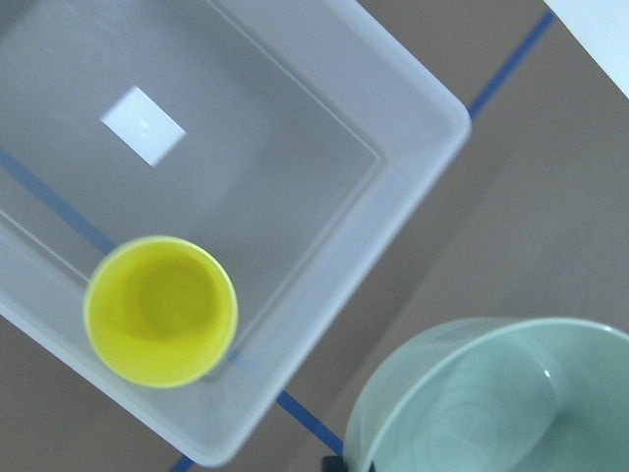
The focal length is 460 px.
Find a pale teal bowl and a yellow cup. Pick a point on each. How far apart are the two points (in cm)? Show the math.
Pale teal bowl: pixel (482, 393), depth ≈ 20.5 cm
Yellow cup: pixel (160, 309), depth ≈ 31.7 cm
Difference across the image ≈ 18.3 cm
Depth difference = 31.7 − 20.5 = 11.2 cm
Straight-line distance = √(difference across the image² + depth difference²) = √(18.3² + 11.2²) = 21.5 cm
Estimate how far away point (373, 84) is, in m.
0.296
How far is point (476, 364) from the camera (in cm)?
20.3
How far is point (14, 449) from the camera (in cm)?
29.6
